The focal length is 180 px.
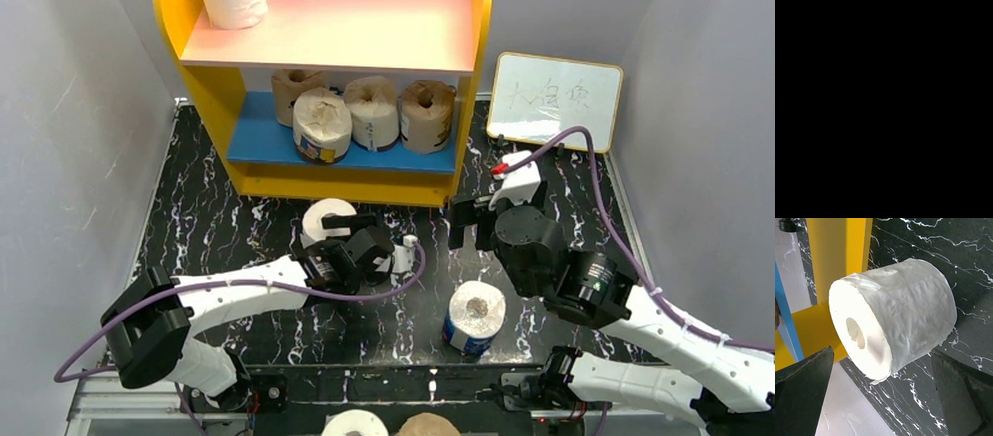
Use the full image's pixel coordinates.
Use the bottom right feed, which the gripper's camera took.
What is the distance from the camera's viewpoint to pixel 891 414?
473mm

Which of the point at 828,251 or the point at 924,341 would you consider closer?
the point at 924,341

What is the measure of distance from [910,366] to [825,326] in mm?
277

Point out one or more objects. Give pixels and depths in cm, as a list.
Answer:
- white roll [895, 318]: 14.7 cm

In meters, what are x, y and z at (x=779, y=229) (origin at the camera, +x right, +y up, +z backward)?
(-0.284, 0.266, -0.478)

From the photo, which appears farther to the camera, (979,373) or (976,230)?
(976,230)

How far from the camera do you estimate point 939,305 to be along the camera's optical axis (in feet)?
0.576

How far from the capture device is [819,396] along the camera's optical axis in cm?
11.7

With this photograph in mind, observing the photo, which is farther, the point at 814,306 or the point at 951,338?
the point at 814,306

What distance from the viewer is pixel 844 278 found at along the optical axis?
16.2 cm

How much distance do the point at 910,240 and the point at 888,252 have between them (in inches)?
1.67

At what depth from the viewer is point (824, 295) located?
1.520ft

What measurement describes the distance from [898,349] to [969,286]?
3.83 inches

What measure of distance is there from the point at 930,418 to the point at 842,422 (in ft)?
1.098

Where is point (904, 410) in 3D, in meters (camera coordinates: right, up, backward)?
(0.046, -0.190, -0.402)

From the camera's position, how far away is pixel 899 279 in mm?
163

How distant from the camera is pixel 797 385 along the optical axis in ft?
0.287

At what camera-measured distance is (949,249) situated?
0.175 meters
